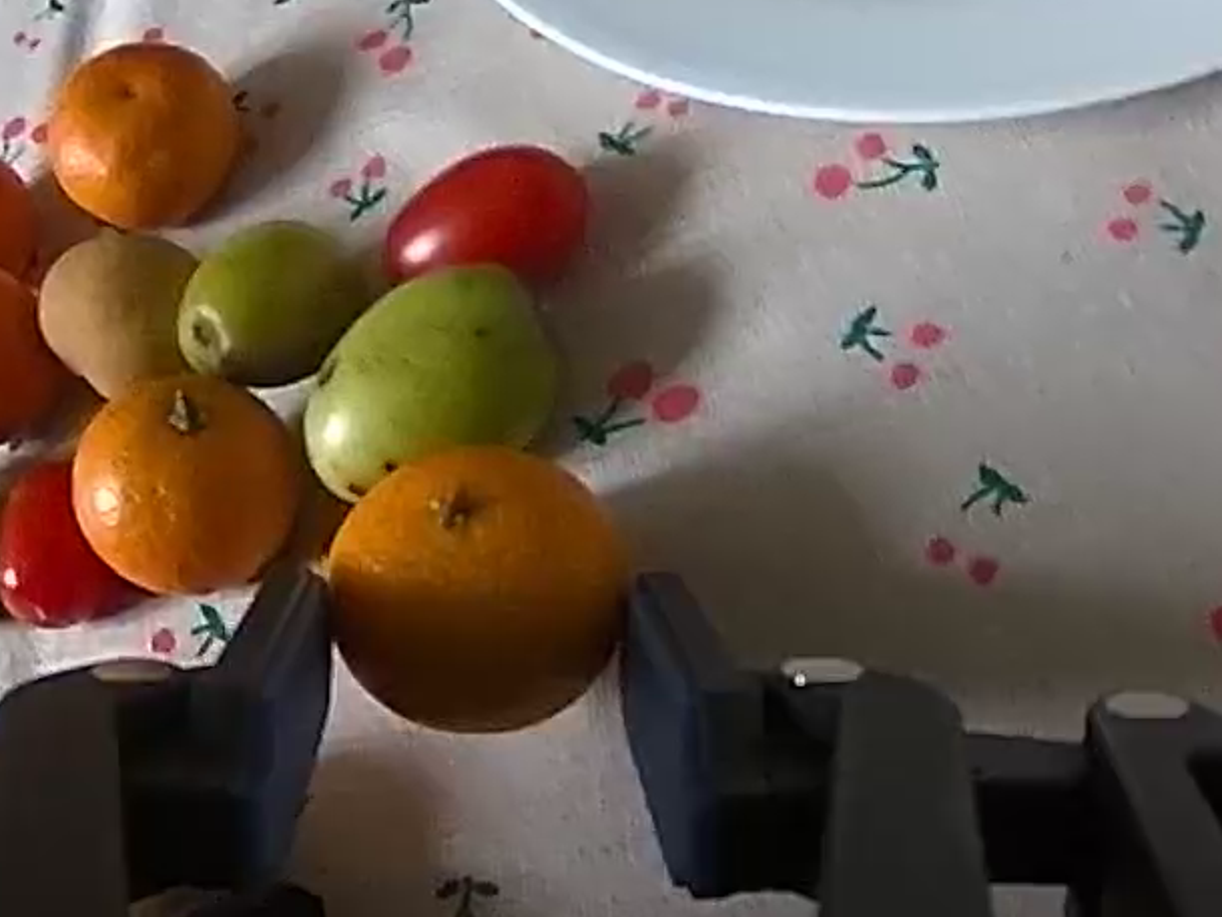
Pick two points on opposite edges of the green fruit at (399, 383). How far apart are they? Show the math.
Actual span ≈ 3.3 cm
Endpoints: (306, 411), (548, 339)
Span in pixels = √((548 - 306)² + (411 - 339)²) = 252 px
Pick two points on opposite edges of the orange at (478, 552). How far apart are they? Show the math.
Actual span ≈ 2.7 cm
Endpoints: (478, 448), (478, 731)
Span in pixels = 731 - 448 = 283 px
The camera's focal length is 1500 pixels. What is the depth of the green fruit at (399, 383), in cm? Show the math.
Distance from the camera = focal length · actual span / span in pixels = 1500 · 3.3 / 252 = 19.6 cm
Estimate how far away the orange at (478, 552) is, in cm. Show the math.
Distance from the camera = focal length · actual span / span in pixels = 1500 · 2.7 / 283 = 14.3 cm
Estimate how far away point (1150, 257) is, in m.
0.180
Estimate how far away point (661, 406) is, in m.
0.198
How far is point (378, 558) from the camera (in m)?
0.137
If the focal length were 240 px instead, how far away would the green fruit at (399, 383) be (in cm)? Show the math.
Distance from the camera = focal length · actual span / span in pixels = 240 · 3.3 / 252 = 3.1 cm
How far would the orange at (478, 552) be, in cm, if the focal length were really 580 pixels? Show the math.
Distance from the camera = focal length · actual span / span in pixels = 580 · 2.7 / 283 = 5.5 cm
